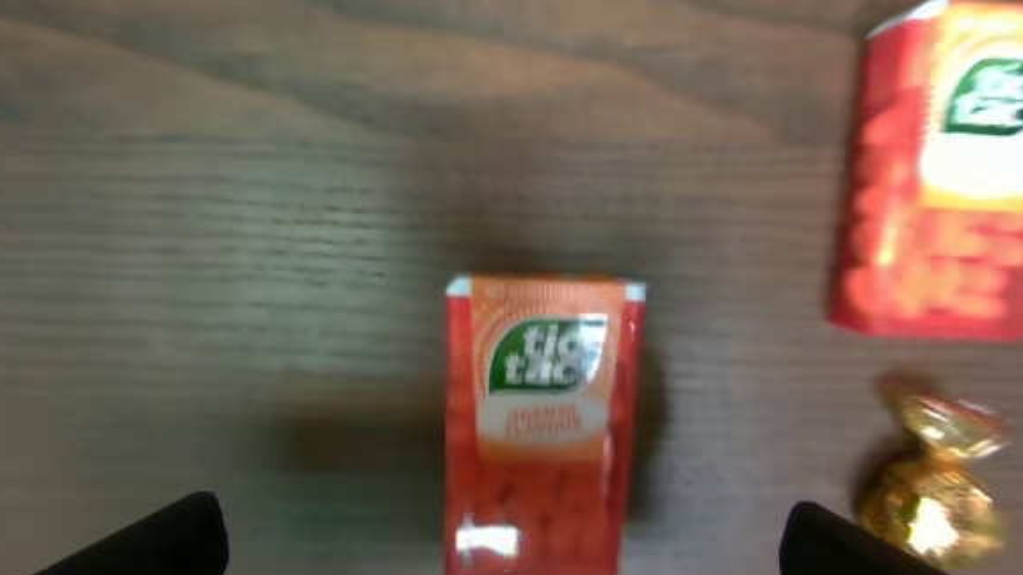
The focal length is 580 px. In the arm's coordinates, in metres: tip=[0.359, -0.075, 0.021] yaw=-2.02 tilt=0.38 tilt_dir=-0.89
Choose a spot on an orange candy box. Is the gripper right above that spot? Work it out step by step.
Orange candy box: at (539, 428)
Spot straight below the gripper: (485, 502)
Error right in the image: about 0.010 m
Error up in the image: about 0.015 m
Image right, in the arm's axes = (cos(yaw), sin(yaw)) = (cos(-2.02), sin(-2.02)) = (-0.434, -0.901)
Image up, in the arm's axes = (-sin(yaw), cos(yaw)) = (0.901, -0.434)
Move = error right * image right + error up * image up = 0.010 * (-0.434, -0.901) + 0.015 * (0.901, -0.434) = (0.009, -0.016) m
Goal = tip + move = (0.359, -0.075) + (0.009, -0.016) = (0.368, -0.091) m
Length of the move = sqrt(0.009^2 + (-0.016)^2) = 0.018 m
Lined up (within 0.02 m)? 0.018 < 0.02, so yes
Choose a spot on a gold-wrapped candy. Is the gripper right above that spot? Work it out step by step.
Gold-wrapped candy: at (940, 481)
Spot straight below the gripper: (485, 502)
Error right in the image: about 0.101 m
Error up in the image: about -0.001 m
Image right, in the arm's axes = (cos(yaw), sin(yaw)) = (cos(-2.02), sin(-2.02)) = (-0.434, -0.901)
Image up, in the arm's axes = (-sin(yaw), cos(yaw)) = (0.901, -0.434)
Move = error right * image right + error up * image up = 0.101 * (-0.434, -0.901) + (-0.001) * (0.901, -0.434) = (-0.045, -0.091) m
Goal = tip + move = (0.359, -0.075) + (-0.045, -0.091) = (0.314, -0.166) m
Length of the move = sqrt((-0.045)^2 + (-0.091)^2) = 0.102 m
Lined up (within 0.02 m)? 0.102 >= 0.02, so no
